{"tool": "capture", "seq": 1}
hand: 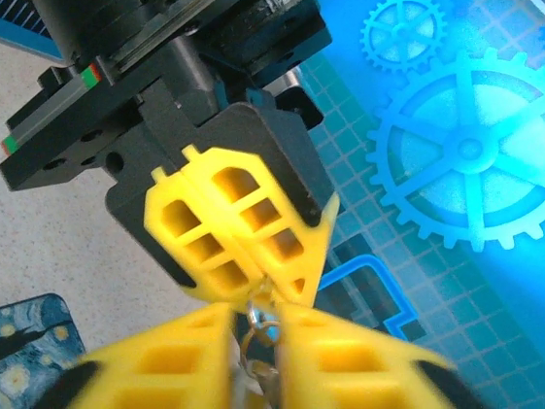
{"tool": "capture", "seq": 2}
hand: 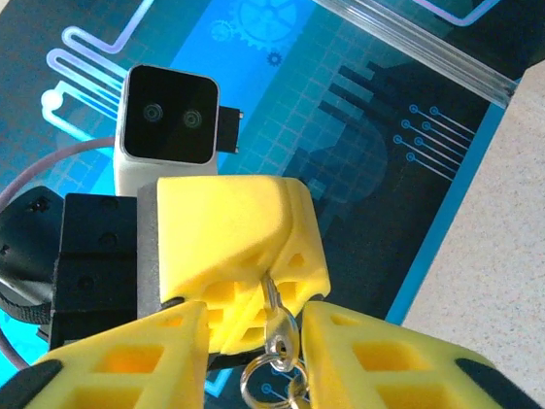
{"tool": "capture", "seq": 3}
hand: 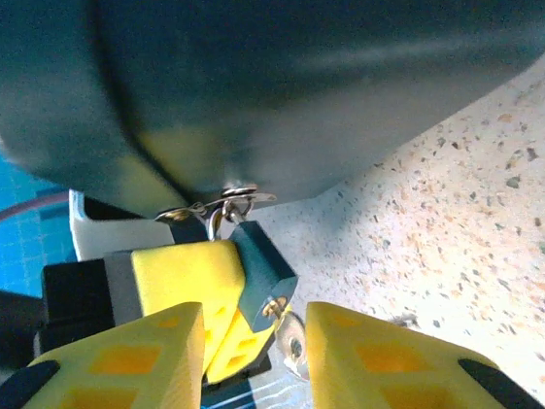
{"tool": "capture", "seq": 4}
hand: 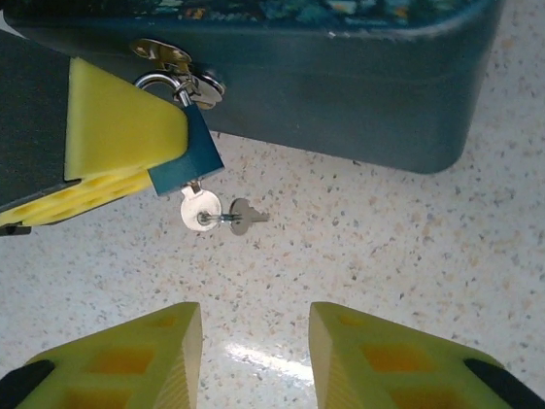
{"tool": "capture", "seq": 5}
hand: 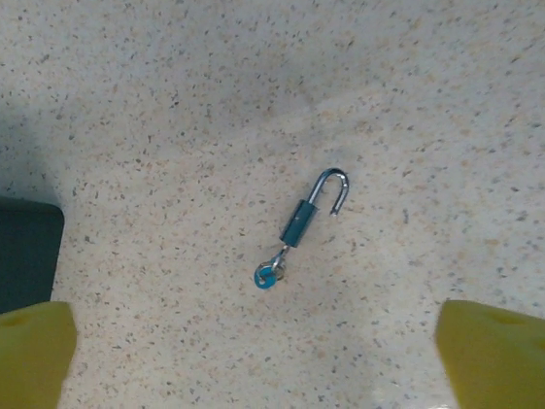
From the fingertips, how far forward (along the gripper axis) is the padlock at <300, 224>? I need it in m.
around 0.098 m
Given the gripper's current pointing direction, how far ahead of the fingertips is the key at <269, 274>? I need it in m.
around 0.099 m
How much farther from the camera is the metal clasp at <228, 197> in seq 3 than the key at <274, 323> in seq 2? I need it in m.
0.025 m
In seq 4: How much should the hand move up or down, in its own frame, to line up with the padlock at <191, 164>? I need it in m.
up 0.021 m
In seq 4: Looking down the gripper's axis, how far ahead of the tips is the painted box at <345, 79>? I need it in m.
around 0.028 m
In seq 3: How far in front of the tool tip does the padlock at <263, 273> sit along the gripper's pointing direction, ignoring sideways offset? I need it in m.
around 0.017 m
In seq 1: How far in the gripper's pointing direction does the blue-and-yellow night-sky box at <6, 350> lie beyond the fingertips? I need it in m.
around 0.144 m
